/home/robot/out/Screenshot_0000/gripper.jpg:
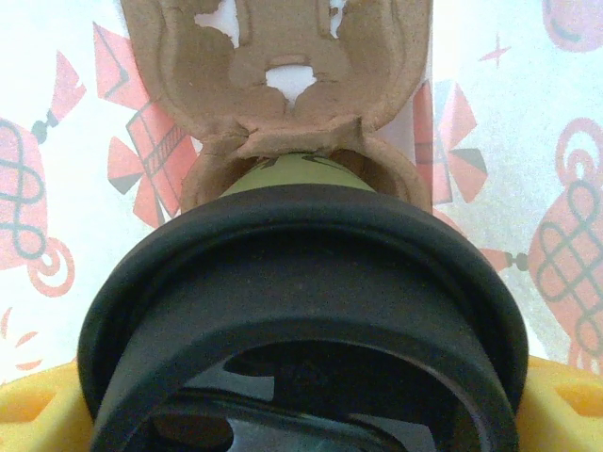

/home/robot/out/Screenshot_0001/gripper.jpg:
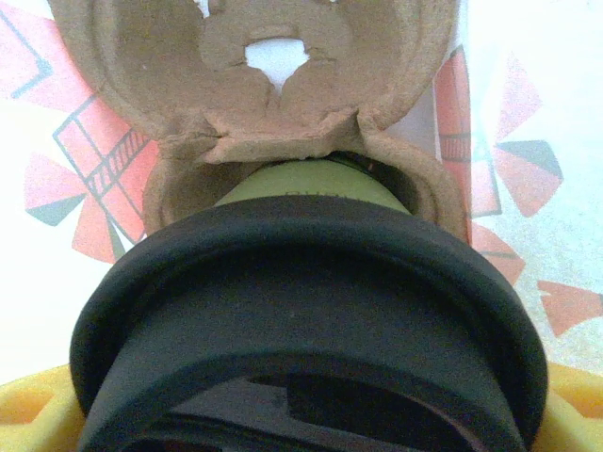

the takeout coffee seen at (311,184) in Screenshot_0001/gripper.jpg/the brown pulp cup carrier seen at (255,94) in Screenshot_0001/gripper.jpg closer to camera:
The takeout coffee
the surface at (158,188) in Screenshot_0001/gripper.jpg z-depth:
0.12 metres
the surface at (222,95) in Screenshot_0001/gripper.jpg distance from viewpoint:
0.14 metres
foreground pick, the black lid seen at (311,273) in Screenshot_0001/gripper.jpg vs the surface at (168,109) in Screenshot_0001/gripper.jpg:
The black lid seen at (311,273) in Screenshot_0001/gripper.jpg
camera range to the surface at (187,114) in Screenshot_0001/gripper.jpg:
0.13 metres
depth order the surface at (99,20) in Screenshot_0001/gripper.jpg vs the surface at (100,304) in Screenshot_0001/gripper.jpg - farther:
The surface at (99,20) in Screenshot_0001/gripper.jpg
